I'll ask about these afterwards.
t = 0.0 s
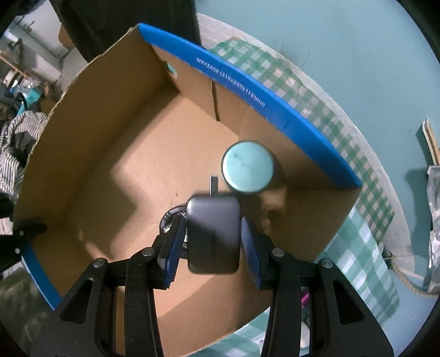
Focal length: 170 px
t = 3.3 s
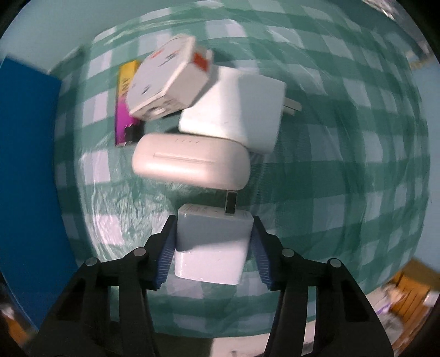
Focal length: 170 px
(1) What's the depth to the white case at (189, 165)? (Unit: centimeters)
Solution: Roughly 8.4cm
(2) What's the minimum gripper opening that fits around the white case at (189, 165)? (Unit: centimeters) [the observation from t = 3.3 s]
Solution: Roughly 2.6cm
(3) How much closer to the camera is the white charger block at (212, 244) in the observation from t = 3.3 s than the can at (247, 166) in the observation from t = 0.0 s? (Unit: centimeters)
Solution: 2.6cm
